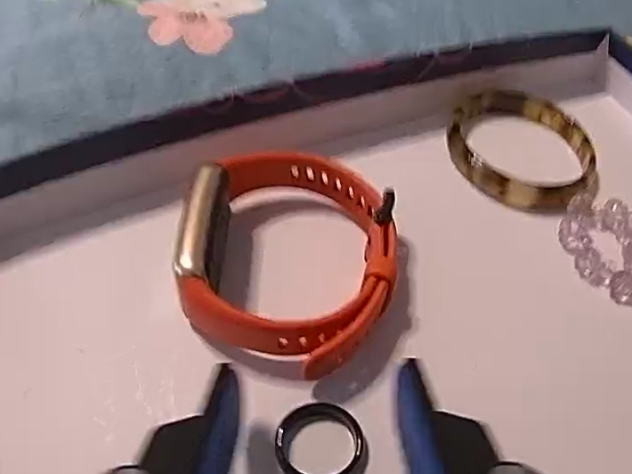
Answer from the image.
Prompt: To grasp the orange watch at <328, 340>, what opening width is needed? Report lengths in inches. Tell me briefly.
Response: roughly 2.4 in

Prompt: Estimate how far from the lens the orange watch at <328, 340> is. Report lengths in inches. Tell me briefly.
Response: 5.5 in from the camera.

